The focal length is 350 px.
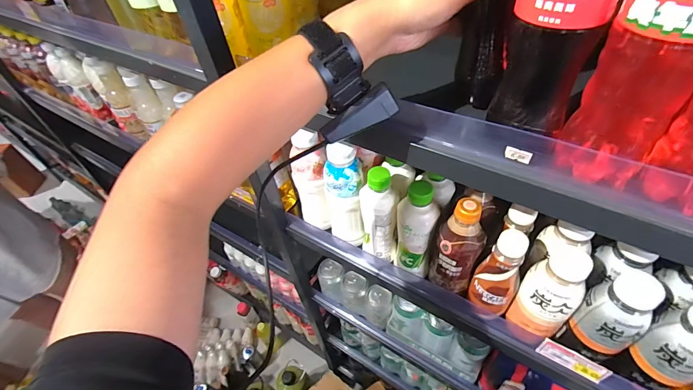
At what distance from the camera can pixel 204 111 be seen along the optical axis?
0.251 metres

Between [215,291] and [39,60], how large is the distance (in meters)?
1.106

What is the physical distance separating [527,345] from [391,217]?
10.11 inches

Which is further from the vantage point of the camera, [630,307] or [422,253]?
[422,253]

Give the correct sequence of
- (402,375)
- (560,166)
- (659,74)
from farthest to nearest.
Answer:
(402,375) → (560,166) → (659,74)

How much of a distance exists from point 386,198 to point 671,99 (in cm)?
30.7

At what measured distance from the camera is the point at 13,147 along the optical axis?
2.012 metres

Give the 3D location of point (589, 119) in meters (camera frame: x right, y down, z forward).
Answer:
(0.190, -0.059, 0.270)

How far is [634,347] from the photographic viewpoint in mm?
404

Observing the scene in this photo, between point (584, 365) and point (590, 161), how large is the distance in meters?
0.315

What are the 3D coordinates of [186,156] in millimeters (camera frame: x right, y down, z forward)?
(-111, -27, 240)

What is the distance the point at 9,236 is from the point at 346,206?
1003mm

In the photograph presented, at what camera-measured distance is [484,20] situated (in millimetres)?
322

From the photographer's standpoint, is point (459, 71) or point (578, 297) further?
point (578, 297)

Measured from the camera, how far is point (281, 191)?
2.250ft

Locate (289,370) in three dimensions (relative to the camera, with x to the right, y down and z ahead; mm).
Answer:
(-194, 596, 1176)

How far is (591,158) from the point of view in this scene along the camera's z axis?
0.282 m

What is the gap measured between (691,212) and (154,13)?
0.644 meters

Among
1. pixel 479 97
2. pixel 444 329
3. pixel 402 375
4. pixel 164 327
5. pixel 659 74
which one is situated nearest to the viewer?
pixel 164 327

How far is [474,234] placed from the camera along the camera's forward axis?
17.35 inches

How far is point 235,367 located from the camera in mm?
1332

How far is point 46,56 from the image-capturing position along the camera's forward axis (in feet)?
2.931

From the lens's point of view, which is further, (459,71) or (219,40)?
(219,40)
